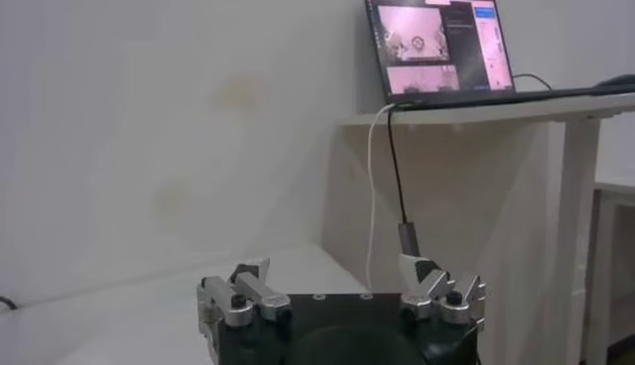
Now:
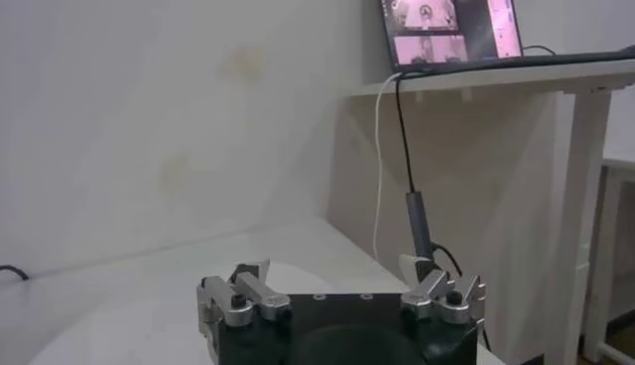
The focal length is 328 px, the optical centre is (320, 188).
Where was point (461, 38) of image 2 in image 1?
[453, 68]
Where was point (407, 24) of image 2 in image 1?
[399, 55]
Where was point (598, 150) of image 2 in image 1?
[590, 175]
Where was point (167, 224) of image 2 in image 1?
[160, 252]
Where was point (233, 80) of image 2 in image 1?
[229, 110]
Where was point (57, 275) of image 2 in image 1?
[46, 305]
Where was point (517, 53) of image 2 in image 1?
[507, 82]
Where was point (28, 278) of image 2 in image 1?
[17, 307]
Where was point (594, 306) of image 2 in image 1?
[594, 331]
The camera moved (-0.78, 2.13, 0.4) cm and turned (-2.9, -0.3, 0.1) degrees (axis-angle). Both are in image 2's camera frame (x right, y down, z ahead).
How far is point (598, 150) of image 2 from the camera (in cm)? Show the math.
Same point in image 1: (590, 175)
Lens distortion: small
With the camera's turn undone = (590, 175) rotated by (2.9, 0.3, -0.1) degrees = (594, 158)
Shift in y = 158 - 150 = 8 px, too small to triangulate
Depth: about 71.5 cm
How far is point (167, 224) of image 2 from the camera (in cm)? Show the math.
Same point in image 1: (160, 252)
Lens distortion: small
With the camera's turn undone = (160, 252) rotated by (2.9, 0.3, -0.1) degrees = (164, 235)
Shift in y = 235 - 224 = 11 px
Pixels from centre = 235 - 188 = 47 px
Depth = (focal length * move down - pixels from centre * move ahead) / shift = (328 * 2.13 - 47 * 0.4) / 11 = (698.64 - 18.8) / 11 = 679.84 / 11 = 61.8 cm
